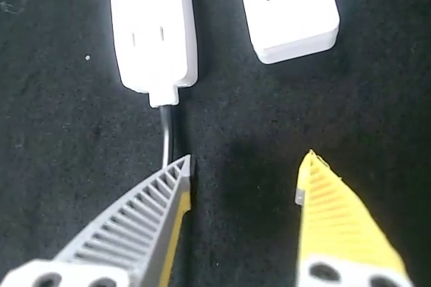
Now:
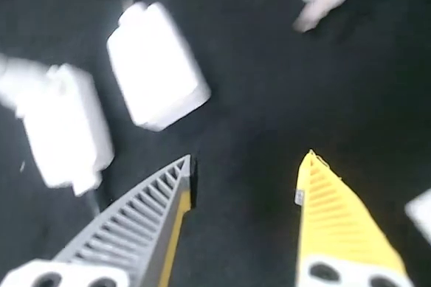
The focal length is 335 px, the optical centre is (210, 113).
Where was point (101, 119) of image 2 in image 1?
[194, 30]
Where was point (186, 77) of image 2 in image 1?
[328, 6]
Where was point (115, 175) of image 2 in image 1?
[191, 99]
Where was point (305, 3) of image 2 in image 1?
out of view
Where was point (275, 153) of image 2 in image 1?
[392, 129]
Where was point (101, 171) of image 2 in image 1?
[176, 90]
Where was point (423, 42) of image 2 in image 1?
out of view
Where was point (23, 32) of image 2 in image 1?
out of view
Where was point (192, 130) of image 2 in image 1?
[297, 74]
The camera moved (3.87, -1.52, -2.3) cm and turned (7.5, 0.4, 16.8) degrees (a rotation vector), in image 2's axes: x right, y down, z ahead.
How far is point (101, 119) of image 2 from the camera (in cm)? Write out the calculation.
Match in image 1: (194, 30)
Lens distortion: small
Without the rotation = (194, 30) rotated by (-7.5, -0.4, -16.8) degrees = (176, 83)
Parallax in x = 176 - 101 = 75 px
Pixels from centre = 176 - 210 = -34 px
Depth = (focal length * move right - pixels from centre * move ahead) / parallax = (335 * 3.87 - (-34) * (-2.3)) / 75 = (1296.45 - 78.2) / 75 = 1218.25 / 75 = 16.2 cm
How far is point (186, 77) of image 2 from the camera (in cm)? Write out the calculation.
Match in image 1: (328, 6)
Lens distortion: small
Without the rotation = (328, 6) rotated by (-7.5, -0.4, -16.8) degrees = (293, 25)
Parallax in x = 293 - 186 = 107 px
Pixels from centre = 293 - 210 = 83 px
Depth = (focal length * move right - pixels from centre * move ahead) / parallax = (335 * 3.87 - 83 * (-2.3)) / 107 = (1296.45 - (-190.9)) / 107 = 1487.35 / 107 = 13.9 cm
